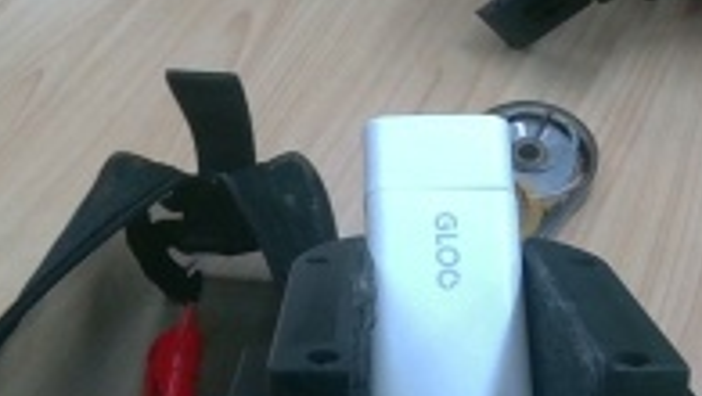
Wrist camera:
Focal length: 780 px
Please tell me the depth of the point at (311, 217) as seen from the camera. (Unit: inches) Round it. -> About 8 inches from the camera.
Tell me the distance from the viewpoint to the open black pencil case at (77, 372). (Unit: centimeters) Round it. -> 25 centimeters from the camera.
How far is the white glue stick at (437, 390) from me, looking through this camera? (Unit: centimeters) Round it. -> Somewhere near 9 centimeters.
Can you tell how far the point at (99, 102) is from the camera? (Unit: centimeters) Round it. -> The depth is 33 centimeters.
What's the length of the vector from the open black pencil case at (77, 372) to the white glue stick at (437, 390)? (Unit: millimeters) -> About 188 millimeters.
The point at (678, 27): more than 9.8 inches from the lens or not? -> yep
